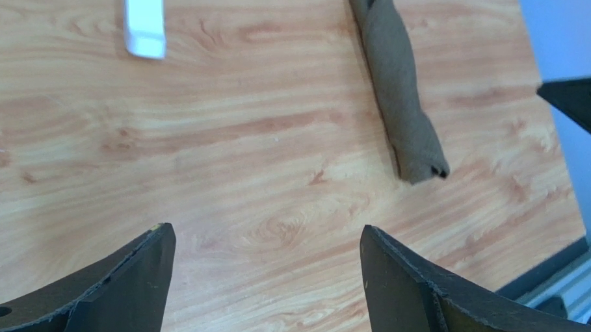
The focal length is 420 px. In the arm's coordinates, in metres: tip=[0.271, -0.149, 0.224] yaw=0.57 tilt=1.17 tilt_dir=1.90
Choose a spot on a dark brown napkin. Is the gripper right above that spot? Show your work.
Dark brown napkin: pixel (385, 42)
Spot straight below the gripper: (138, 258)
Gap right in the image ~ 0.265 m
Gap up in the image ~ 0.259 m
Image right, in the arm's axes = (cos(yaw), sin(yaw)) = (cos(0.57), sin(0.57)) = (0.842, 0.540)
Image up, in the arm's axes = (-sin(yaw), cos(yaw)) = (-0.540, 0.842)
Move = gap right * image right + gap up * image up = 0.265 * (0.842, 0.540) + 0.259 * (-0.540, 0.842) = (0.083, 0.361) m
Target = tip + move = (0.271, -0.149) + (0.083, 0.361) = (0.354, 0.212) m
Length of the move = sqrt(0.083**2 + 0.361**2) = 0.370 m
Lined up (within 0.02 m)? 0.370 >= 0.02, so no
